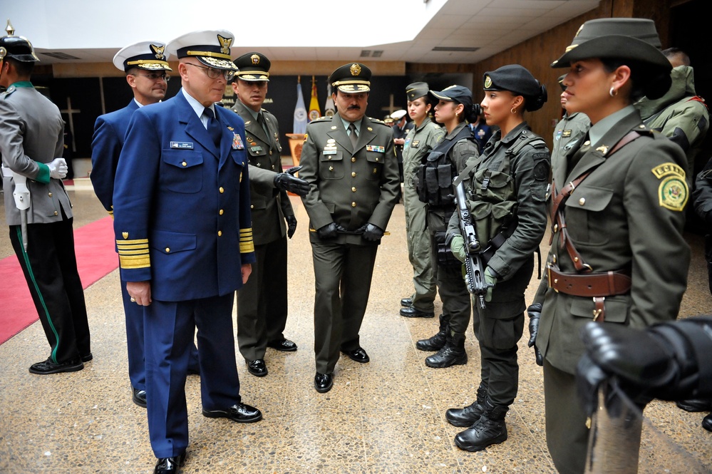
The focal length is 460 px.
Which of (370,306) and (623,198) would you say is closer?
(623,198)

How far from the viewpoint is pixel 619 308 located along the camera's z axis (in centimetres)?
128

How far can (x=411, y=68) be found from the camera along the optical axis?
1316 cm

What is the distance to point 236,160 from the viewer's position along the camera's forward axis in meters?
2.05

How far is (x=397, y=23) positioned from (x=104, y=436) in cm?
986

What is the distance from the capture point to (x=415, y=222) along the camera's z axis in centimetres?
367

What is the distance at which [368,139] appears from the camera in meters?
2.69

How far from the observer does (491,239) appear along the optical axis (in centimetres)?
205

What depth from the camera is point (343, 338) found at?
2.90m

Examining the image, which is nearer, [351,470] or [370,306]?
[351,470]

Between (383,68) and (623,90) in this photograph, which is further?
(383,68)

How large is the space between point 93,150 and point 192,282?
0.92 meters

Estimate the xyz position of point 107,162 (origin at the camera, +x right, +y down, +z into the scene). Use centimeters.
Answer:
(-120, -36, 221)

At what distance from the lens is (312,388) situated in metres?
2.59

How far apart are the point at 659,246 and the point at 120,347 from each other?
122 inches

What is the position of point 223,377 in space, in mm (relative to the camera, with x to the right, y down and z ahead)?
(-647, 685, 2240)

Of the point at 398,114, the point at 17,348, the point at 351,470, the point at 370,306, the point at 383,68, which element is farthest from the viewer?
the point at 383,68

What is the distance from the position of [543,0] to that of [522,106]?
565 centimetres

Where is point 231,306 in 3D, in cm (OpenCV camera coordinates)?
(-60, 34, 222)

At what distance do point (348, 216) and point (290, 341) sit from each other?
3.32 feet

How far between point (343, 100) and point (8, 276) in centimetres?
409

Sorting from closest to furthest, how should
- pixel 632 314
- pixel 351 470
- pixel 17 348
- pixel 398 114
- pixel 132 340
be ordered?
pixel 632 314 < pixel 351 470 < pixel 132 340 < pixel 17 348 < pixel 398 114

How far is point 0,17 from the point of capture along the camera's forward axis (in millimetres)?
10141
